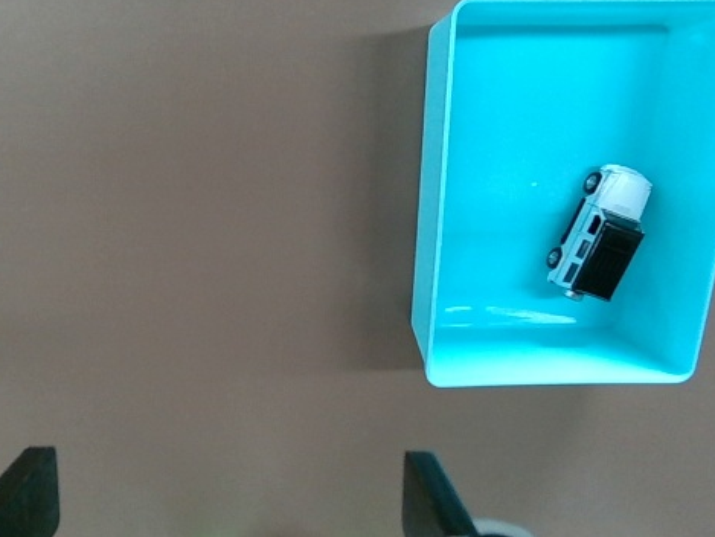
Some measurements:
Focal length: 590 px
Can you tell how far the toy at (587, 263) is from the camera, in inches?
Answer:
21.4 inches
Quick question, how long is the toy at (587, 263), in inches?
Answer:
5.2 inches
